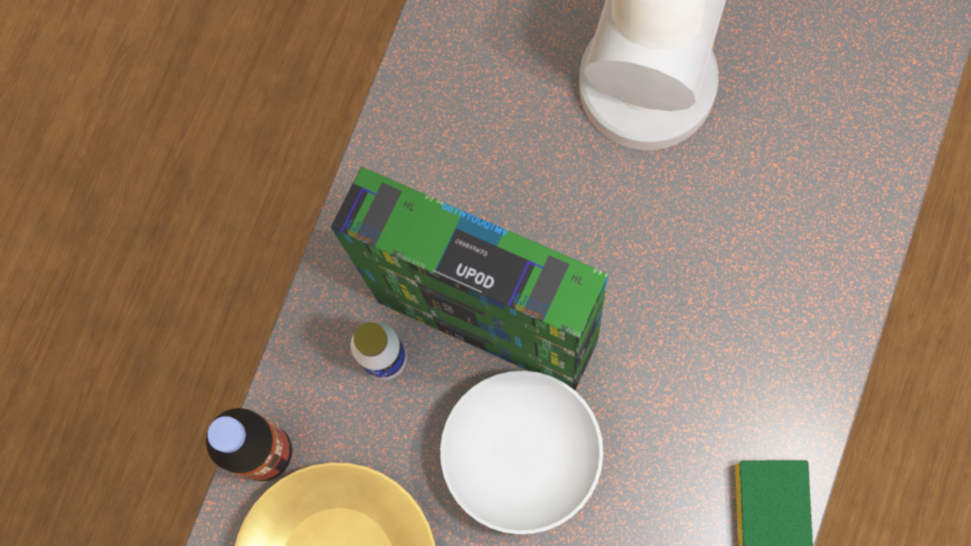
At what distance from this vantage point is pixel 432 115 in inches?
55.82

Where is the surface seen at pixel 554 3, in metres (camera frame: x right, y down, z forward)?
(0.072, -0.280, 1.438)

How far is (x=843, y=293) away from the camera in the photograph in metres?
1.354

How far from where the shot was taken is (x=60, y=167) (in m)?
2.421

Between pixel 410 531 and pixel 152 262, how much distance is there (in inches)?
47.40

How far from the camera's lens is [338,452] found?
134.5 cm

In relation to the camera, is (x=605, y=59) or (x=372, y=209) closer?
(x=372, y=209)

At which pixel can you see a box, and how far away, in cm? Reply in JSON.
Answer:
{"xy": [472, 277], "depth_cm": 107.3}

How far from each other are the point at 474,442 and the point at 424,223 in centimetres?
32.0

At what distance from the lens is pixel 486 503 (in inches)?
51.50

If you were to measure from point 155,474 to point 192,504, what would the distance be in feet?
0.265

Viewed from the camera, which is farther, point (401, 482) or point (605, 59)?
point (401, 482)

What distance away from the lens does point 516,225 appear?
1387mm

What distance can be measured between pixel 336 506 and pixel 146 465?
105.7 centimetres

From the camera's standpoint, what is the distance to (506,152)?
1405 millimetres

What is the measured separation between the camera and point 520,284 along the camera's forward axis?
107.0 cm

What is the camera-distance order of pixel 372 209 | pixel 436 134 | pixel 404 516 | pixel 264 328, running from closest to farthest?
pixel 372 209, pixel 404 516, pixel 436 134, pixel 264 328

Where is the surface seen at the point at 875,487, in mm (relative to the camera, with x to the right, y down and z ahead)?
(626, 346, 2225)
